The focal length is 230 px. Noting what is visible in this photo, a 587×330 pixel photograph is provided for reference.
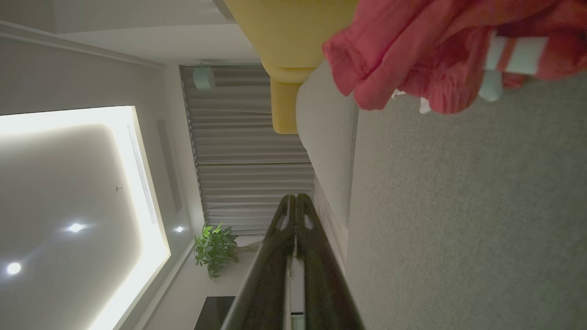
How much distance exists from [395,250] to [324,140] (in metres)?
0.56

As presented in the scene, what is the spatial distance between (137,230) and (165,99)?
197.8cm

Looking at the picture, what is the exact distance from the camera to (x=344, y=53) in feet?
0.40

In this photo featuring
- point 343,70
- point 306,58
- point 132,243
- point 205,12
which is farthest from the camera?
point 132,243

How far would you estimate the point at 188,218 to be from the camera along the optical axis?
4.03 m

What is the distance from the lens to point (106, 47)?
2.06m

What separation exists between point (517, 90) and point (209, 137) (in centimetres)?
397.2

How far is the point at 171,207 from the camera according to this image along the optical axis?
351.1 centimetres

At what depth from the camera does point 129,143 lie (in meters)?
2.57

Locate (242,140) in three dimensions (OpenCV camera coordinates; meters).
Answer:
(-0.857, -0.708, 3.756)

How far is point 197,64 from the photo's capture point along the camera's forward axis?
128.70 inches

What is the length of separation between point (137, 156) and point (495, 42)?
3279 mm

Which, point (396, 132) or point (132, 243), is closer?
point (396, 132)

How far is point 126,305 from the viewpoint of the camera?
2470 mm

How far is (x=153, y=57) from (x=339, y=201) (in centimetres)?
312.8

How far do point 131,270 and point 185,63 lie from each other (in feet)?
9.39

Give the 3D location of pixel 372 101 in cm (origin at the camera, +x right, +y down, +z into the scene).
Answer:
(3.9, -4.1, 11.4)

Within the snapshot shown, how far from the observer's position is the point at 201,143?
12.310 feet

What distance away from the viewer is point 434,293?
0.596 ft

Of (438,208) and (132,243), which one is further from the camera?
(132,243)

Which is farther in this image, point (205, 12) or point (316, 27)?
point (205, 12)

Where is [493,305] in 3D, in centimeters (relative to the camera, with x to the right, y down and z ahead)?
(12.1, 7.4, 13.1)

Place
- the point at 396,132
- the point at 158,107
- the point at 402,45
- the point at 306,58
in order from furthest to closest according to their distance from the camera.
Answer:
the point at 158,107
the point at 306,58
the point at 396,132
the point at 402,45
